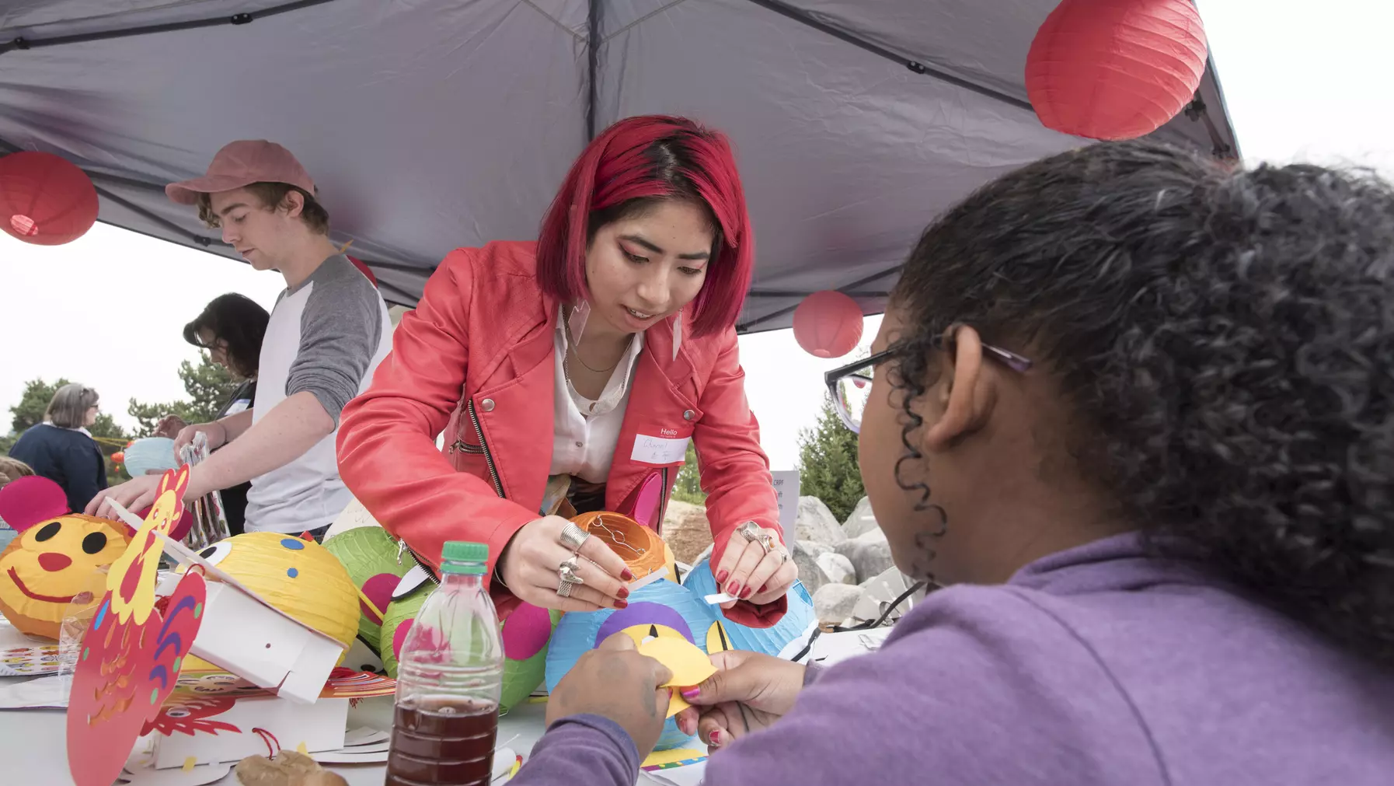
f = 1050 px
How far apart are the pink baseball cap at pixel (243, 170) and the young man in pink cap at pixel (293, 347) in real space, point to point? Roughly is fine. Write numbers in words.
Thirty-three centimetres.

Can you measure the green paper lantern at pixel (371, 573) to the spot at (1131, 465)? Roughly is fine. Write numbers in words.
Ninety-three centimetres.

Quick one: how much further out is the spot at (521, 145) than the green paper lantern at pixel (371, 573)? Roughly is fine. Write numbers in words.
One hundred twenty-four centimetres.

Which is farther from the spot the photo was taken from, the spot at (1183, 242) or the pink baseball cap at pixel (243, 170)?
The pink baseball cap at pixel (243, 170).

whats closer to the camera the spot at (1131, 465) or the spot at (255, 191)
The spot at (1131, 465).

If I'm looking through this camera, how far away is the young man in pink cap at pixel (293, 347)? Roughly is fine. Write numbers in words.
One hundred seventy-eight centimetres.

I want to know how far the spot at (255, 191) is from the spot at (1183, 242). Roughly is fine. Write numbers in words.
One hundred sixty-six centimetres.

